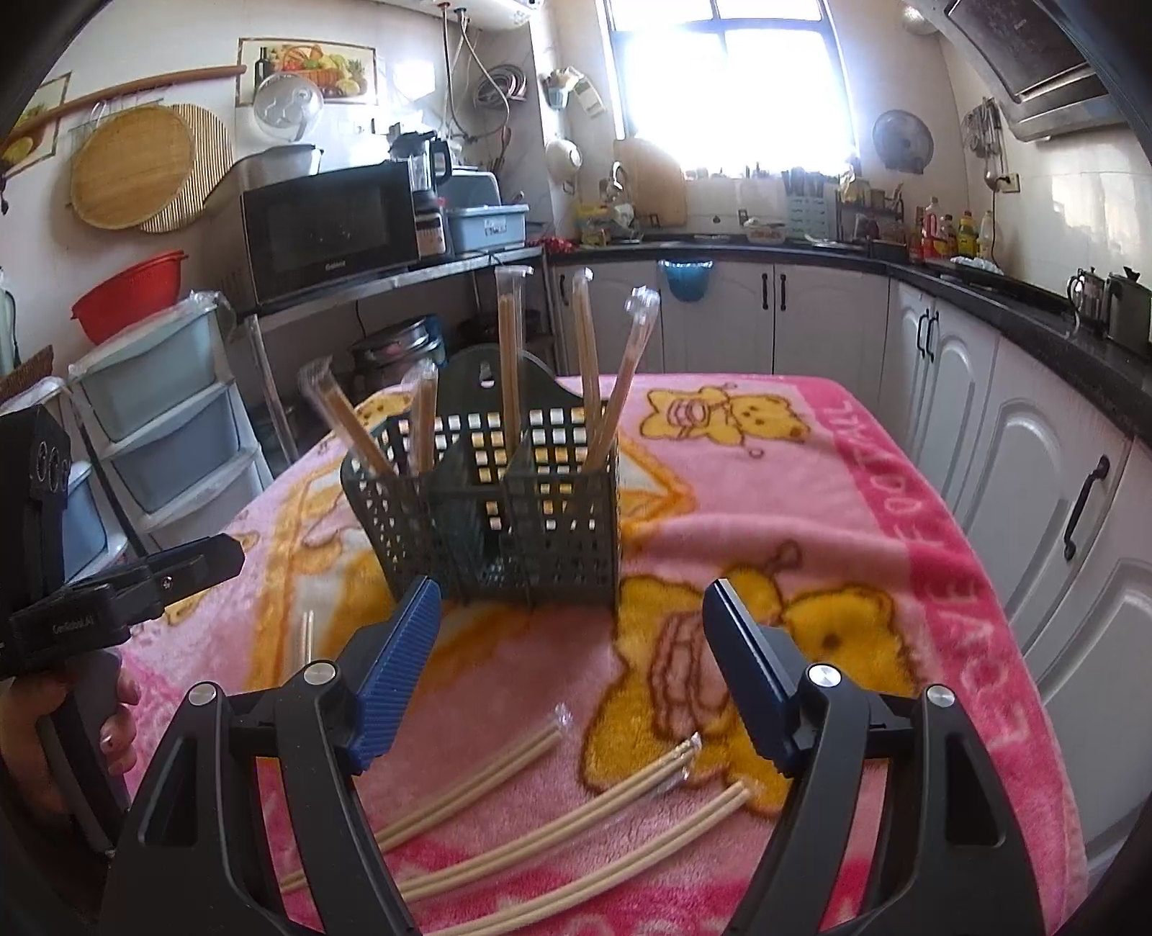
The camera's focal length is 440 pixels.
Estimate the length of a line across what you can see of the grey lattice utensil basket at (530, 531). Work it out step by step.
Real size ≈ 17.6 cm
Opposite edges: (477, 599), (486, 345)
Size in the image = √((486 - 477)² + (599 - 345)²) = 254 px
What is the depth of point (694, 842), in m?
0.144
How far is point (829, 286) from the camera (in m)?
1.171
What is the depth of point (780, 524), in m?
0.314
